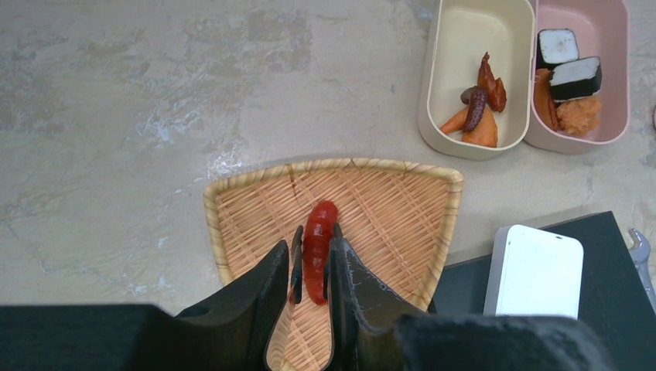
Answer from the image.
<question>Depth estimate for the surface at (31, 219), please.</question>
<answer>Roughly 324 millimeters.</answer>
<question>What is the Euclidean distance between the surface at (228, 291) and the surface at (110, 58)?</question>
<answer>Looks like 389 millimeters.</answer>
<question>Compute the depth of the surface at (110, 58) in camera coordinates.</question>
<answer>The depth is 362 millimeters.</answer>
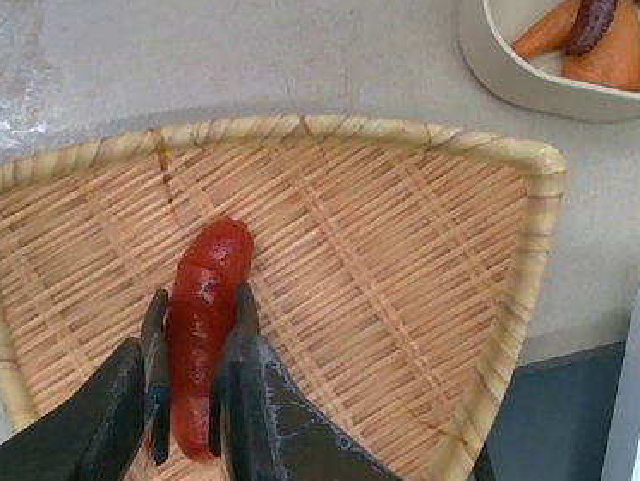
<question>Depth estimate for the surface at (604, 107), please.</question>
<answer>Roughly 321 millimeters.</answer>
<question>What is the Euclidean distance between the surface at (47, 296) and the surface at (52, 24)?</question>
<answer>Looks like 127 millimeters.</answer>
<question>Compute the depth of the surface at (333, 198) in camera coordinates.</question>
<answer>The depth is 305 millimeters.</answer>
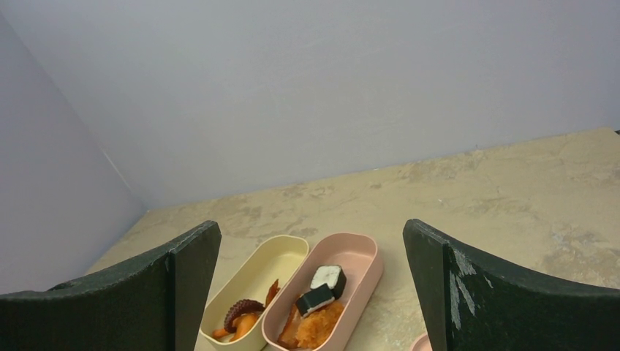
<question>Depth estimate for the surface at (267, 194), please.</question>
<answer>Roughly 767 millimeters.</answer>
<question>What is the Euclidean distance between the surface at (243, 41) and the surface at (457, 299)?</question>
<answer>Looks like 631 millimeters.</answer>
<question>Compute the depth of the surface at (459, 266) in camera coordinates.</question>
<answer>The depth is 96 millimeters.</answer>
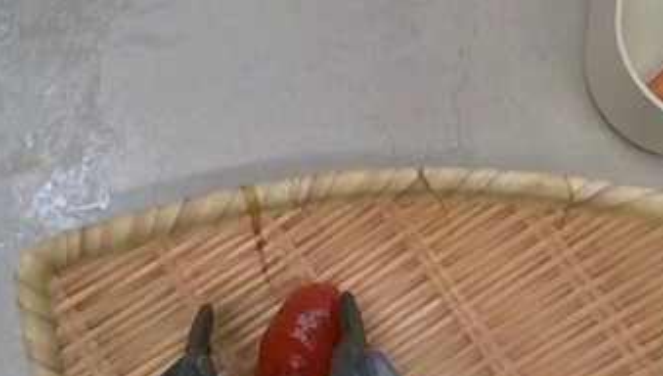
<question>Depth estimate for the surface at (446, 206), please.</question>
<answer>Roughly 283 millimeters.</answer>
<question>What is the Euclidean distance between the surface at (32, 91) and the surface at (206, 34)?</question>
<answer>Looks like 71 millimeters.</answer>
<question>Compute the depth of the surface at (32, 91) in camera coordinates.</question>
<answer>The depth is 326 millimeters.</answer>
